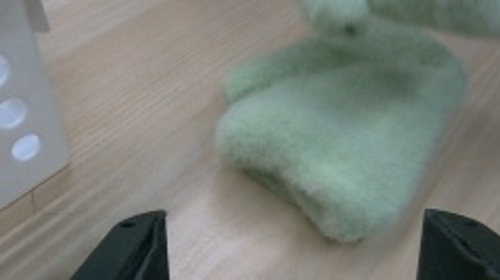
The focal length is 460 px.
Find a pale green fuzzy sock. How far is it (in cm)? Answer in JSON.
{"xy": [344, 101], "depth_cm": 16.7}
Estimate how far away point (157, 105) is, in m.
0.18
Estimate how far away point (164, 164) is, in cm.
16.9
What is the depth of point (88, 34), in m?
0.20
